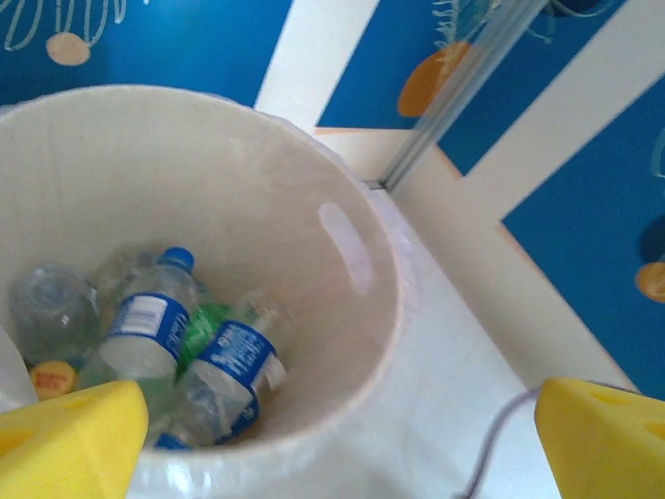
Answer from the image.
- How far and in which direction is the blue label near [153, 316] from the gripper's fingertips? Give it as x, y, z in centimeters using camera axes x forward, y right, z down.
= (21.6, -13.9, 1.7)
